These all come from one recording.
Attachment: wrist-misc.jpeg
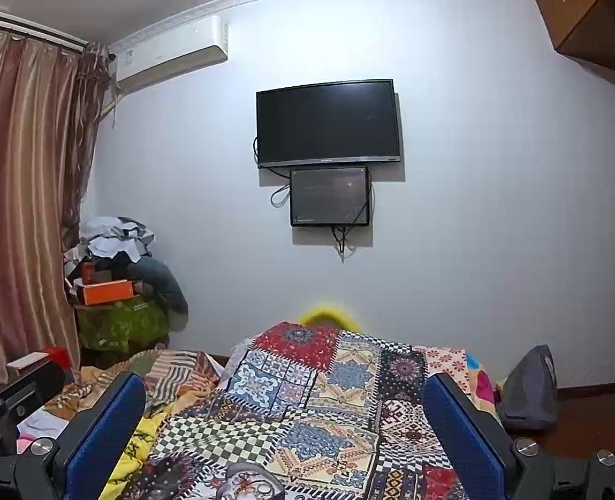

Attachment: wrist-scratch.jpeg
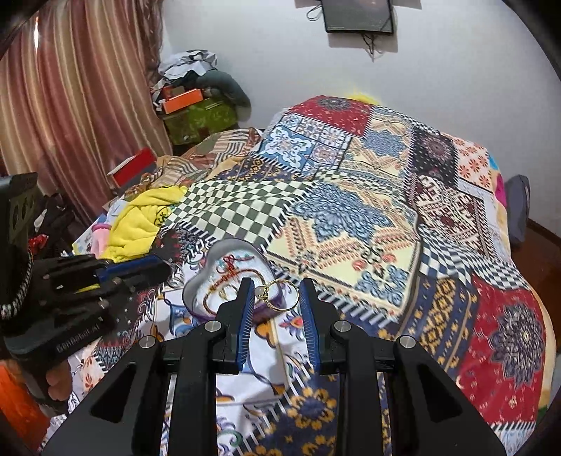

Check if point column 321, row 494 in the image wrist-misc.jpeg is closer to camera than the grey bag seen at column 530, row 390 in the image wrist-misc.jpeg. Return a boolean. True
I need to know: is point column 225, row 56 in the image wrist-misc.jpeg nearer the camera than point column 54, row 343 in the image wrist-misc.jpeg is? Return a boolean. False
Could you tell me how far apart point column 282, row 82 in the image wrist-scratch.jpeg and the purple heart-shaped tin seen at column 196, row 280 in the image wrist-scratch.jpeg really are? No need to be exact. 1.5 m.
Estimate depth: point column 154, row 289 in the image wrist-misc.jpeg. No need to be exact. 1.8 m.
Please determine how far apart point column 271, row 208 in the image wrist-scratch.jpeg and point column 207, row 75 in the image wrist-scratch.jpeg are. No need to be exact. 1.5 m.
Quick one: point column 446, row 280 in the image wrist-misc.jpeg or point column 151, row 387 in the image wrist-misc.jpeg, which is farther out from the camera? Point column 446, row 280 in the image wrist-misc.jpeg.
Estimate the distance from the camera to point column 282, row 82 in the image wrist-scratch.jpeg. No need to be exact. 1.3 m.
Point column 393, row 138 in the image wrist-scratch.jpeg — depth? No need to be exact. 0.5 m.
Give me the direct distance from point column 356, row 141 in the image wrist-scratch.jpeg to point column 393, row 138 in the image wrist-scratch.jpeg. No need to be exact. 0.1 m.
